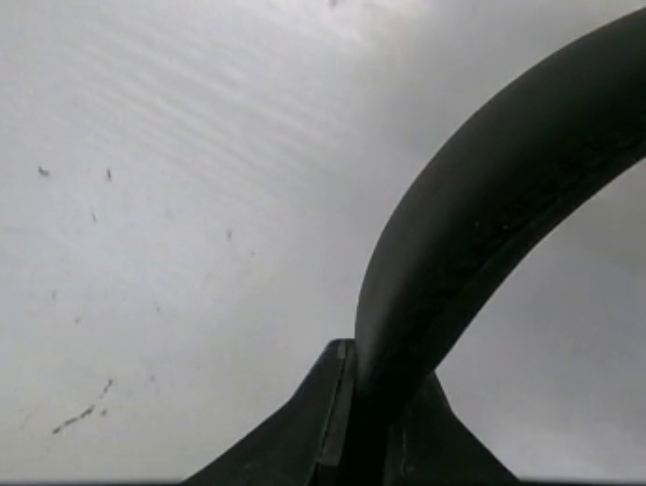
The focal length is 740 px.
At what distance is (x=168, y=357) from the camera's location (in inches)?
12.38

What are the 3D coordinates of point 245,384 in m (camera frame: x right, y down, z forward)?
(-0.032, 0.060, 0.313)

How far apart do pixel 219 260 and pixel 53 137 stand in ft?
0.255

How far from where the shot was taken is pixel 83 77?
288mm

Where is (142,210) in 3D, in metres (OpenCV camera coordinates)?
(-0.070, -0.012, 0.299)

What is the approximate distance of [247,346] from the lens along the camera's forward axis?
30.8 cm

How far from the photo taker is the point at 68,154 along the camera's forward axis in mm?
297

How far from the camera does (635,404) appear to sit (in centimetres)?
28.9

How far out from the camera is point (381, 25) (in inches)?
10.50

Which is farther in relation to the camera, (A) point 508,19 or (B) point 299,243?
(B) point 299,243

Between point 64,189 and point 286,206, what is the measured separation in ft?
0.288

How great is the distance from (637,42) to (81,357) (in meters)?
0.283

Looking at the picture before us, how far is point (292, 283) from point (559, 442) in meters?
0.131

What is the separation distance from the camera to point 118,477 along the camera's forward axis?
1.098ft

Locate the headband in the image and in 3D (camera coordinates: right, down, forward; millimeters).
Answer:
[562, 124], at (28, -14, 84)

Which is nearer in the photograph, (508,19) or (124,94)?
(508,19)

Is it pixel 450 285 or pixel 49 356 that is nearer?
pixel 450 285

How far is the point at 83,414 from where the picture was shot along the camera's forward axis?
1.078ft
